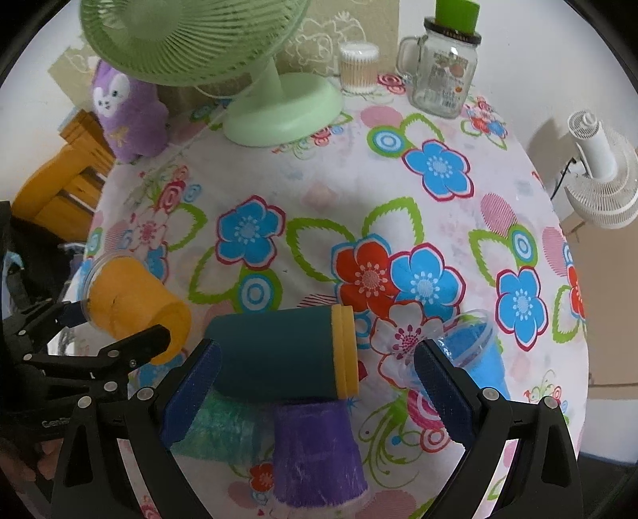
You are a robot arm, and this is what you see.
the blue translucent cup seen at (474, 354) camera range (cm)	12
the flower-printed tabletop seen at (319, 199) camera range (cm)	24
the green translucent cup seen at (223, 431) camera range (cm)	13
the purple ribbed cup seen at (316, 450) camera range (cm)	12
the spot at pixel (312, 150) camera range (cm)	26
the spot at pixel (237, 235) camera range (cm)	23
